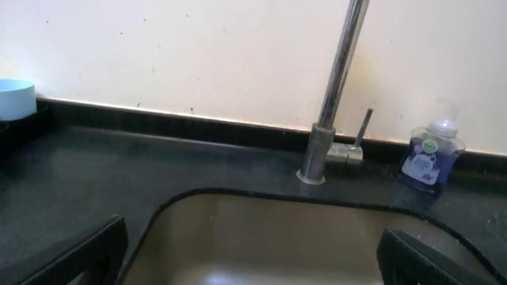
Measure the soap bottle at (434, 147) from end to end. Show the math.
Physical size: about 13.3 cm
Edge pixels: (416, 187), (449, 116)
Size in pixels = sqrt((449 - 416)^2 + (187 - 116)^2) = 78 px
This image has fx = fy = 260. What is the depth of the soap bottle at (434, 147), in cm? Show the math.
Distance = focal length * physical size / size in pixels = 260 * 13.3 / 78 = 44.3 cm
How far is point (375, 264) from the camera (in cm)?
41.8
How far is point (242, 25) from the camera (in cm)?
43.1
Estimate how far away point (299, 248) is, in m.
0.408
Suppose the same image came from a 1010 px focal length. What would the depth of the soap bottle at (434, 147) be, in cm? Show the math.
Distance = focal length * physical size / size in pixels = 1010 * 13.3 / 78 = 172.2 cm
